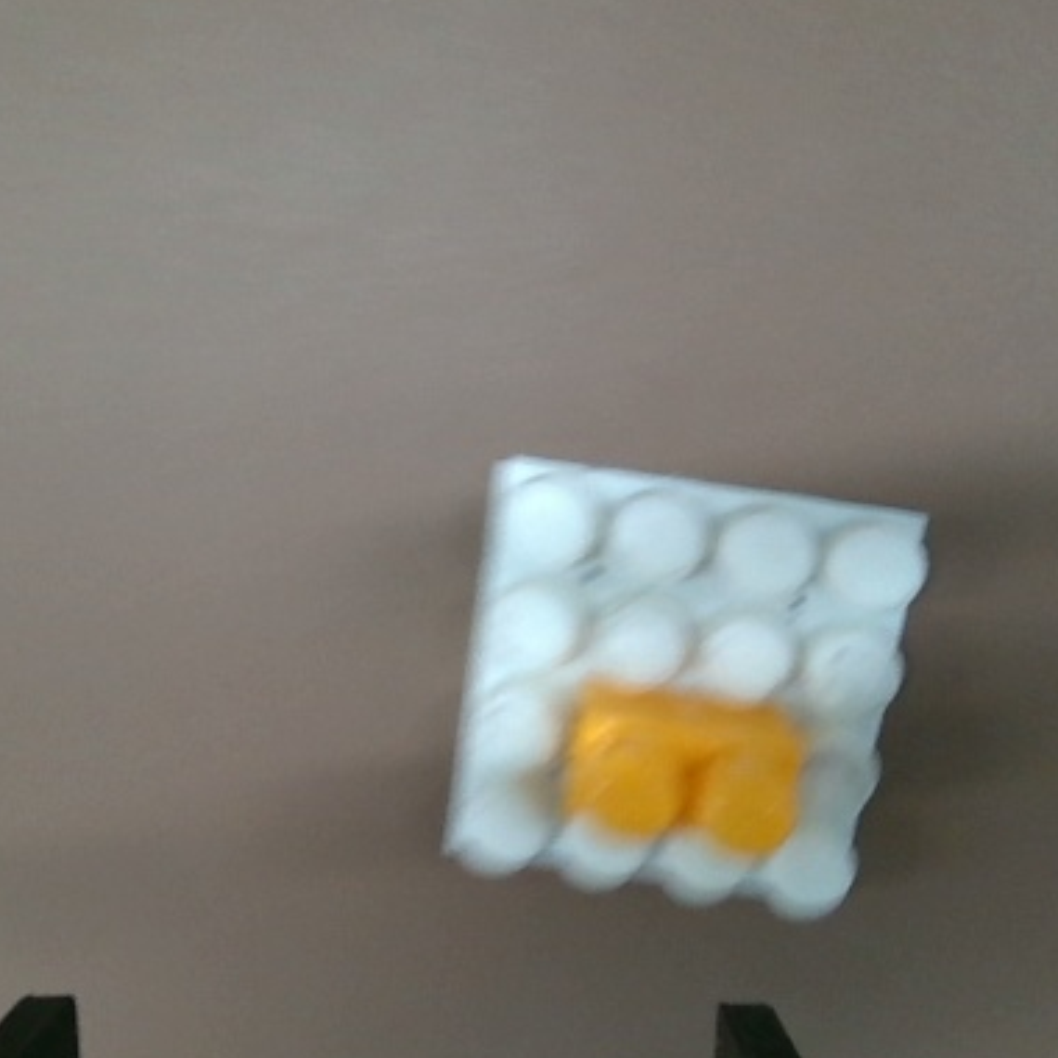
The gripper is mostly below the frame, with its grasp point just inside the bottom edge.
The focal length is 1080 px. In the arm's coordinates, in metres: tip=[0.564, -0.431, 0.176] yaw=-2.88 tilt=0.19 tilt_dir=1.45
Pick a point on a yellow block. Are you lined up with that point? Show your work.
Yellow block: at (686, 769)
Spot straight below the gripper: (476, 669)
Gap right in the picture: about 0.060 m
Gap up in the picture: about -0.016 m
Picture right, in the arm's axes = (cos(yaw), sin(yaw)) = (cos(-2.88), sin(-2.88)) = (-0.966, -0.259)
Picture up, in the arm's axes = (-sin(yaw), cos(yaw)) = (0.259, -0.966)
Move = gap right * picture right + gap up * picture up = 0.060 * (-0.966, -0.259) + (-0.016) * (0.259, -0.966) = (-0.062, 0.000) m
Target = tip + move = (0.564, -0.431) + (-0.062, 0.000) = (0.502, -0.431) m
Distance to move = sqrt((-0.062)^2 + 0.000^2) = 0.062 m
Lined up (within 0.02 m)? 0.062 >= 0.02, so no
